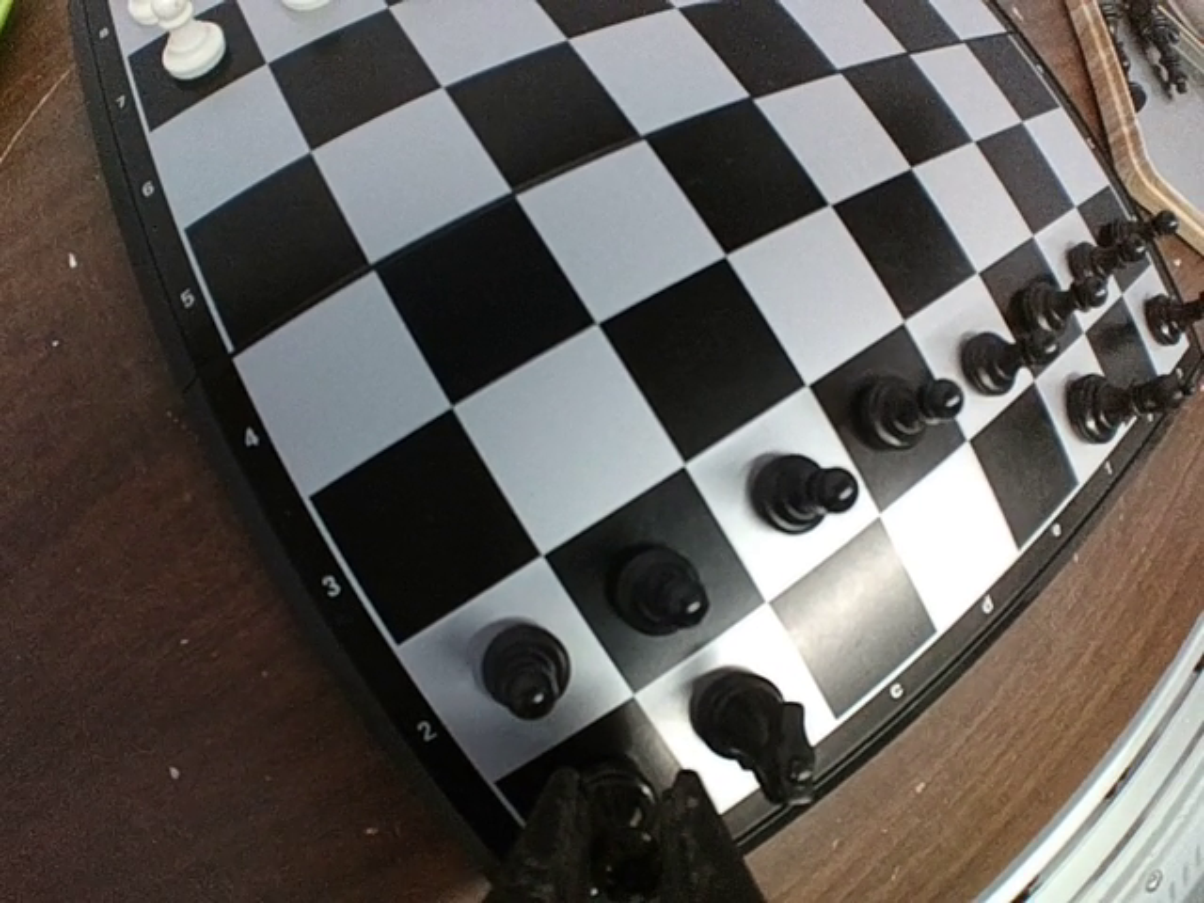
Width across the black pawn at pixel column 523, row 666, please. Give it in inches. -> 0.6in or so.
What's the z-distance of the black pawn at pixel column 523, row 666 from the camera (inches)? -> Roughly 4.0in from the viewpoint.
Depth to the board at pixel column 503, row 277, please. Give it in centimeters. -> Estimated at 11.6cm.
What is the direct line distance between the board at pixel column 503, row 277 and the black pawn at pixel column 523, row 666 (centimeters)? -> Close to 7.1cm.
